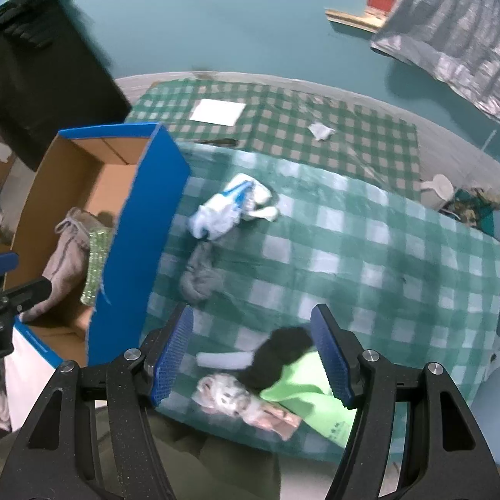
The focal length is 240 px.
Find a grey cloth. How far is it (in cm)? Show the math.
Pixel: (200, 278)
Edges: (194, 249), (203, 300)
Size in the image = sqrt((203 - 194)^2 + (300 - 249)^2) = 52 px
Actual size ≈ 6.2 cm
Distance from the camera = focal length * actual size / size in the image = 240 * 6.2 / 52 = 28.6 cm
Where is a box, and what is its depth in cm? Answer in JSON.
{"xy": [127, 174], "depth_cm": 34.5}
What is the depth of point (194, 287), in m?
0.263
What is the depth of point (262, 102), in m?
0.735
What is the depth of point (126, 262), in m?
0.228
